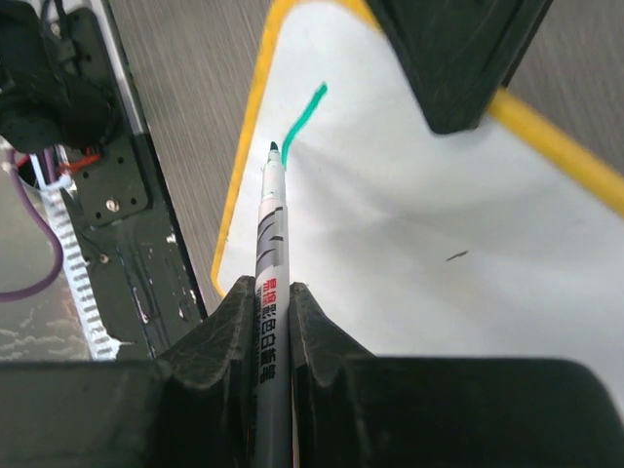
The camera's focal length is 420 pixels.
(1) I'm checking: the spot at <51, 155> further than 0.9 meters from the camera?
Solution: No.
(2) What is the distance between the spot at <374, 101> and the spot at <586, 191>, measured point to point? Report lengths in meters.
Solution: Looks like 0.067 meters.
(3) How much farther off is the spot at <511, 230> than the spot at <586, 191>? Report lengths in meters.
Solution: That's about 0.023 meters.
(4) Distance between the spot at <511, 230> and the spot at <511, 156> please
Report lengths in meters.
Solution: My estimate is 0.027 meters.
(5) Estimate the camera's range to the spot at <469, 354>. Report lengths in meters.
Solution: Its depth is about 0.191 meters.
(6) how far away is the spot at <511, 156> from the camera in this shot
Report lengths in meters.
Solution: Depth: 0.126 meters.
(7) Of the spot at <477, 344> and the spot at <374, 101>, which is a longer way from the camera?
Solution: The spot at <477, 344>, by depth.
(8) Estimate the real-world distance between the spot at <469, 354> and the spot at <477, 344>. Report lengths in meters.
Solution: I get 0.009 meters.
